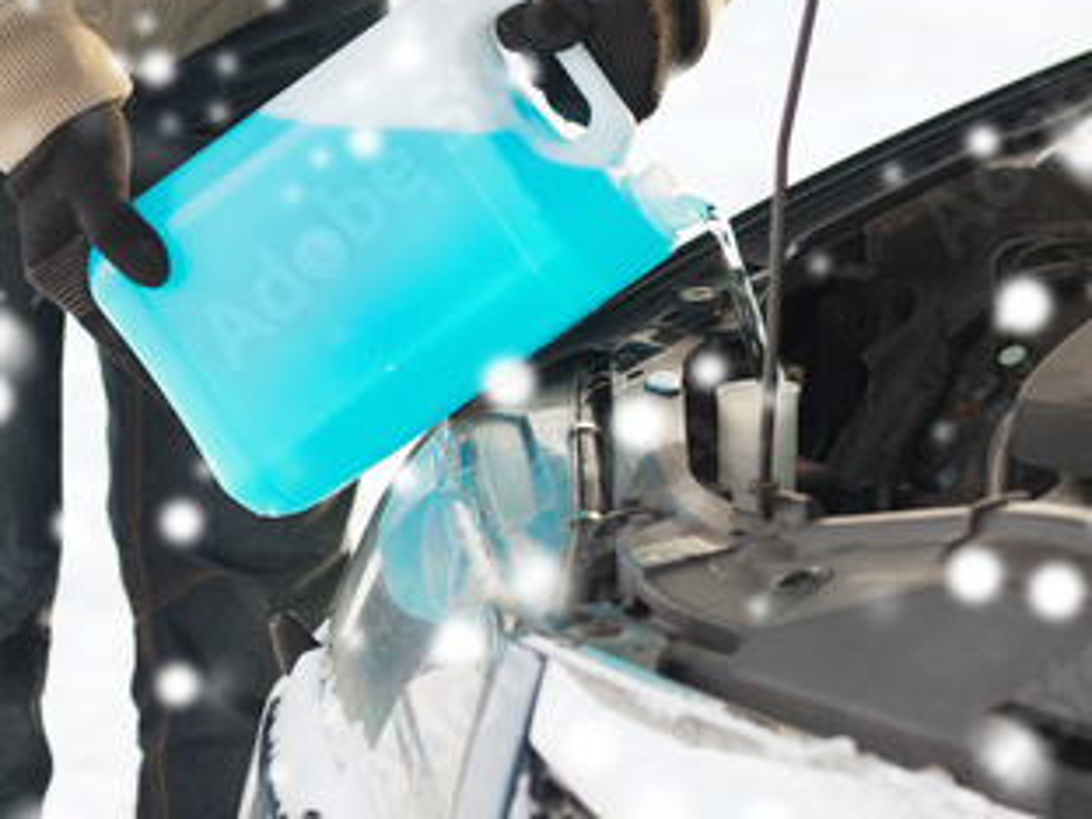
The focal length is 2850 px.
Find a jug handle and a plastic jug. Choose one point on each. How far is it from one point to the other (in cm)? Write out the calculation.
Jug handle: pixel (600, 120), depth ≈ 140.9 cm
Plastic jug: pixel (386, 246), depth ≈ 140.9 cm
Difference across the image ≈ 12.3 cm
Depth difference = 140.9 - 140.9 = 0.0 cm
Total distance = √(difference across the image² + depth difference²) = √(12.3² + 0.0²) = 12.3 cm
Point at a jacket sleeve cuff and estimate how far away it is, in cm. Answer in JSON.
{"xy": [29, 78], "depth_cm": 145.8}
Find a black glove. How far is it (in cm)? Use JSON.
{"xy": [85, 218], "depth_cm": 143.5}
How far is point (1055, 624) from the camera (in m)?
1.116
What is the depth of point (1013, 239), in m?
1.554
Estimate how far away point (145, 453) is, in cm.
175.2
